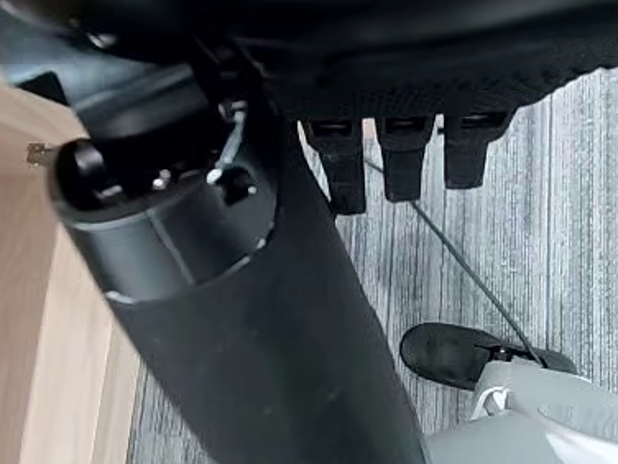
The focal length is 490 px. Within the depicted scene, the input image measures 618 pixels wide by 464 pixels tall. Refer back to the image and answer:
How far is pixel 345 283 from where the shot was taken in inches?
3.26

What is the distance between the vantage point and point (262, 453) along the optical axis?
8.5 cm

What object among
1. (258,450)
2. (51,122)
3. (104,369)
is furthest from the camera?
(104,369)

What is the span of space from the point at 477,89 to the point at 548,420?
0.249 m

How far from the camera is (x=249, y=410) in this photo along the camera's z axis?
80 millimetres

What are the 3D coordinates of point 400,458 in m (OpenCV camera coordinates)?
(0.019, 0.048, 0.104)

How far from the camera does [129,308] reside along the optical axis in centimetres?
6.9

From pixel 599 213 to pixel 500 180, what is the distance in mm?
118

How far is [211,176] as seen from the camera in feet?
0.206

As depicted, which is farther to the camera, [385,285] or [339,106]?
[385,285]

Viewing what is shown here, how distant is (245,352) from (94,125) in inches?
1.45

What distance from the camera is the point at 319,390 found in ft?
0.267

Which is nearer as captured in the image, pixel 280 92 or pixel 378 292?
pixel 280 92

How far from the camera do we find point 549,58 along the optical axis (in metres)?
0.059

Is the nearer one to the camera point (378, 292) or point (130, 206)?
point (130, 206)

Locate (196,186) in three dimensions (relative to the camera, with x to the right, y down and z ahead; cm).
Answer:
(-1.4, -0.6, 6.2)

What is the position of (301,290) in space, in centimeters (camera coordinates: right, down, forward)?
(-0.1, 0.9, 7.4)

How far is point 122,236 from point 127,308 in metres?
0.012

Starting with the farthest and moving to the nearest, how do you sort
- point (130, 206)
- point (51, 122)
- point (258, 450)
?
point (51, 122), point (258, 450), point (130, 206)

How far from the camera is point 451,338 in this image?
573mm

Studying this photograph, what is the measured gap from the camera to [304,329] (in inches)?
2.99

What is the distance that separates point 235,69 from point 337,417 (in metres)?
0.058

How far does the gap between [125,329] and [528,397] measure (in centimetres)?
29.6
